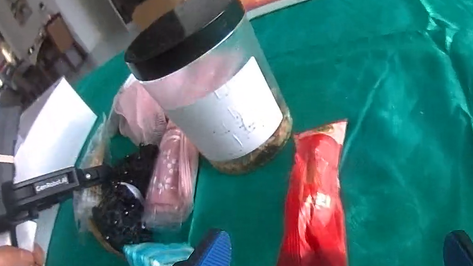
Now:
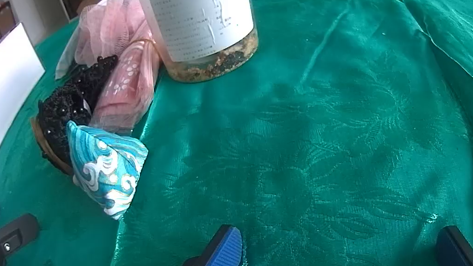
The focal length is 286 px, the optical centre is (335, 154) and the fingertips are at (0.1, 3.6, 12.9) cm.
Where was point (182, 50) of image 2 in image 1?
[214, 154]
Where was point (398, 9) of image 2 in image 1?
[441, 69]
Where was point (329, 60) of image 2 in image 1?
[360, 156]
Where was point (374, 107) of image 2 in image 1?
[396, 227]
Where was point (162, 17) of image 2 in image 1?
[185, 129]
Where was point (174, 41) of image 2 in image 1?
[204, 147]
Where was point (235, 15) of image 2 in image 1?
[258, 118]
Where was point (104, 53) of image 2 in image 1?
[145, 136]
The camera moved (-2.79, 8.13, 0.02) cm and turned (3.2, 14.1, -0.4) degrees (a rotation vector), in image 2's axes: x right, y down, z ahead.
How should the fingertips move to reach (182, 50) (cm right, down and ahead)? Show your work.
Match in image 1: (214, 154)
Lens distortion: too large to triangulate
Estimated depth ≈ 16.9 cm
Right of the camera ≈ -10.6 cm
Down from the camera ≈ -7.2 cm
Offset = (right, down, depth) − fingertips = (-10.6, -7.2, 16.9) − (0.1, 3.6, 12.9) = (-10.7, -10.8, 4.0) cm
Between the fingers? no
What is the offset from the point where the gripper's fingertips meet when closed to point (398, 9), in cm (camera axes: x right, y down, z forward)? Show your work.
Match in image 1: (441, 69)
Lens distortion: too large to triangulate
Estimated depth ≈ 25.2 cm
Right of the camera ≈ 6.3 cm
Down from the camera ≈ -14.3 cm
Offset = (right, down, depth) − fingertips = (6.3, -14.3, 25.2) − (0.1, 3.6, 12.9) = (6.2, -17.9, 12.3) cm
Between the fingers? no
